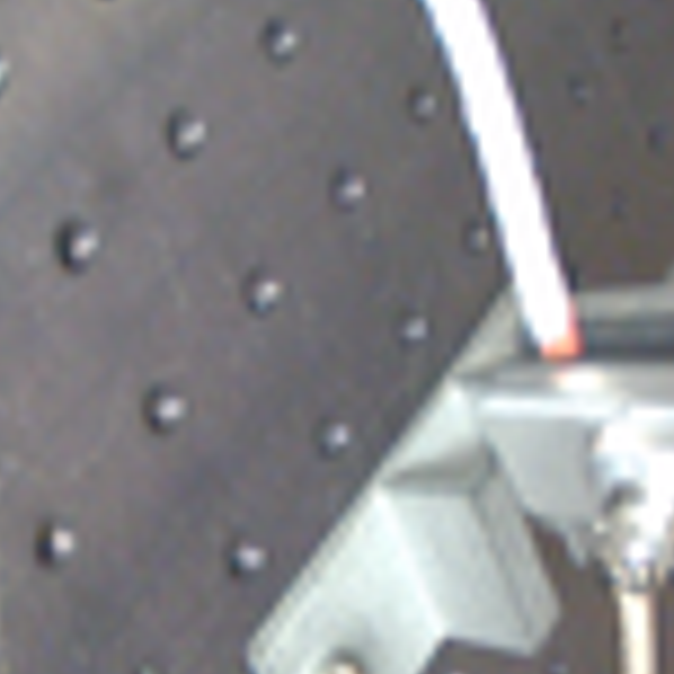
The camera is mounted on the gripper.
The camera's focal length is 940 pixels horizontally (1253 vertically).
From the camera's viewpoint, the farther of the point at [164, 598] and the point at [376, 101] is the point at [376, 101].
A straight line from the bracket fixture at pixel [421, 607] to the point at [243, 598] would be 3.8 centimetres long.
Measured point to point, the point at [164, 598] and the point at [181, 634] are 0.6 centimetres apart.
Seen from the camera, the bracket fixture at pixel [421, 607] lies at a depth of 17.5 centimetres.
